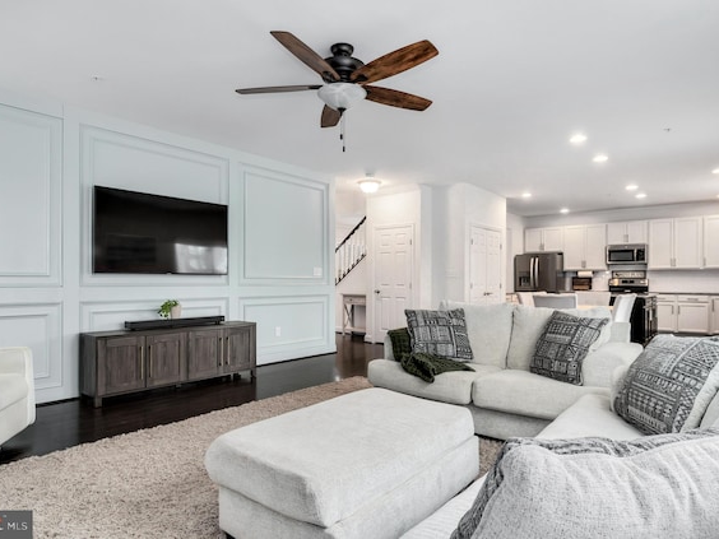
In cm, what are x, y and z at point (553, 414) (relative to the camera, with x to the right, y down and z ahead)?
(112, 84, 270)

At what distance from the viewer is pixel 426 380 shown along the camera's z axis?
3183 mm

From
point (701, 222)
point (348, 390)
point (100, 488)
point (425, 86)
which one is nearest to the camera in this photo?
point (100, 488)

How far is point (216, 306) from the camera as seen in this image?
5.12 meters

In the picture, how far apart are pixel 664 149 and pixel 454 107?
117 inches

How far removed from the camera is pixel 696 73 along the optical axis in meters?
3.36

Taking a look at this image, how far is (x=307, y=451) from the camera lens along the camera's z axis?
5.49 feet

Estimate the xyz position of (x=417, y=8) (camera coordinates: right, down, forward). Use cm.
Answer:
(32, -144, 256)

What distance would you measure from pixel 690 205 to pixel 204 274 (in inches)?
353

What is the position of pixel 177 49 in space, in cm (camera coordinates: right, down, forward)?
(-118, -143, 299)

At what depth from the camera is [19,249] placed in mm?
3688

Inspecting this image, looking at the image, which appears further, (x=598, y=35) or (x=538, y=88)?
(x=538, y=88)

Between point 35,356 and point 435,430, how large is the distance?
3.48 m

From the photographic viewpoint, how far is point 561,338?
3.05 metres

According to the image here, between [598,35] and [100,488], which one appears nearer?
[100,488]

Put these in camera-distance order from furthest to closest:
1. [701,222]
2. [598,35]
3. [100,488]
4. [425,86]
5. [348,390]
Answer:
[701,222]
[348,390]
[425,86]
[598,35]
[100,488]

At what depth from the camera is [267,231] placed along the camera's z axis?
5715 millimetres

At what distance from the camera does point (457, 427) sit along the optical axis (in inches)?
82.1

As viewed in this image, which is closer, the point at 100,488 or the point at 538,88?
the point at 100,488

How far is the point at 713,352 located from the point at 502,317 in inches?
72.9

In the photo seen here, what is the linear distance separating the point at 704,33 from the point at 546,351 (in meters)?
2.14

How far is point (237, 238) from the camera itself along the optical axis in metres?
5.36

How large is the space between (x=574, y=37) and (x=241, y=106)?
101 inches
